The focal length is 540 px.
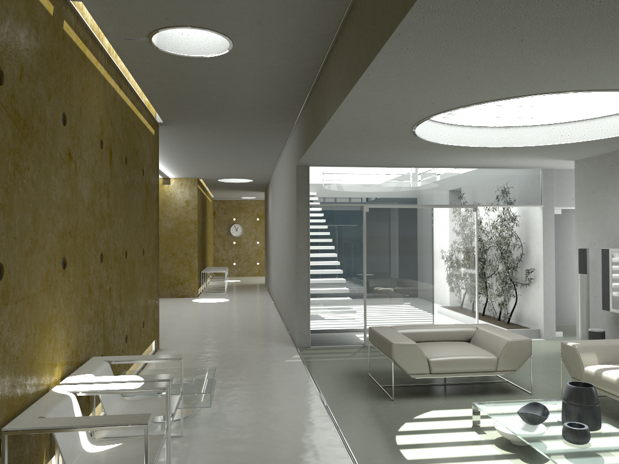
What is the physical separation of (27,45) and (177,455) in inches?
116

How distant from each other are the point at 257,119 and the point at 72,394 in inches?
199

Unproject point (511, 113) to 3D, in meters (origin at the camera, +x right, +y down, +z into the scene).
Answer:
(2.21, -1.30, 5.87)

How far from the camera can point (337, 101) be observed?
4.51 meters

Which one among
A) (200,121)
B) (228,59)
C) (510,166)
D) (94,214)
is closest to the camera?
(94,214)

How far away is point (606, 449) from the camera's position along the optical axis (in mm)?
3551

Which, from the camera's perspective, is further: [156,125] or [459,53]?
[156,125]

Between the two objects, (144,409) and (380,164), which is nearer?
(144,409)

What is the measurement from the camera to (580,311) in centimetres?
707

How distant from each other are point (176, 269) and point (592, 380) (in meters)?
11.7

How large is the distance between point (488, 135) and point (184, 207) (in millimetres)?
10079

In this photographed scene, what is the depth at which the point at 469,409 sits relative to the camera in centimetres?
501

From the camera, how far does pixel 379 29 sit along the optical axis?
123 inches

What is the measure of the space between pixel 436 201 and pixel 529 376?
9.90 feet

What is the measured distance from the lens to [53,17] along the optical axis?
3.52 m

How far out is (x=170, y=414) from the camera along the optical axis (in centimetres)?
361

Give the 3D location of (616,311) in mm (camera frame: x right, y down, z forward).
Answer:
(3701, 959, 6467)

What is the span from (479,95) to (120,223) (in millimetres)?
3613

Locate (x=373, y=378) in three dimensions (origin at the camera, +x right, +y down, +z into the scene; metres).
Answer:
(0.73, 1.67, 6.10)

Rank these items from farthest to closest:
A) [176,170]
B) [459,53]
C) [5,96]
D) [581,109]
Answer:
1. [176,170]
2. [581,109]
3. [459,53]
4. [5,96]

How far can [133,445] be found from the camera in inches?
127

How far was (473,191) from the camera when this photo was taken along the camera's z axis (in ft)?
27.3

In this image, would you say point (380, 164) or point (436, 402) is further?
point (380, 164)
